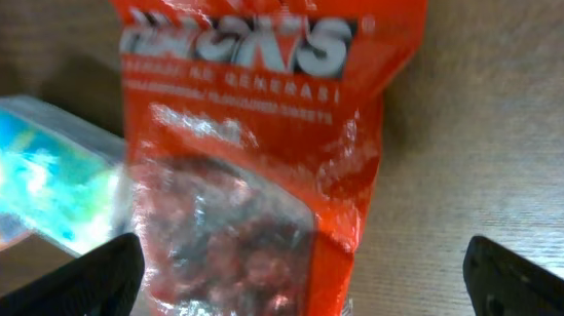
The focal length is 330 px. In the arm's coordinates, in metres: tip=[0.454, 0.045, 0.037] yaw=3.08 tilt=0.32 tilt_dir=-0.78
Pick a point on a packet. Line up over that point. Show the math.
Packet: pixel (50, 157)
Going straight down, the gripper lands at: (311, 230)
Offset right in the picture ≈ -0.113 m
Offset up in the picture ≈ 0.014 m
Picture right, in the arm's axes = (cos(yaw), sin(yaw)) = (cos(3.08), sin(3.08)) = (-0.998, 0.062)
Picture up, in the arm's axes = (-sin(yaw), cos(yaw)) = (-0.062, -0.998)
Move = offset right * picture right + offset up * picture up = -0.113 * (-0.998, 0.062) + 0.014 * (-0.062, -0.998) = (0.112, -0.021) m
New position = tip + move = (0.454, 0.045) + (0.112, -0.021) = (0.566, 0.024) m
Distance to move = sqrt(0.112^2 + (-0.021)^2) = 0.114 m
Lined up to begin with (within 0.02 m)? 0.114 >= 0.02, so no
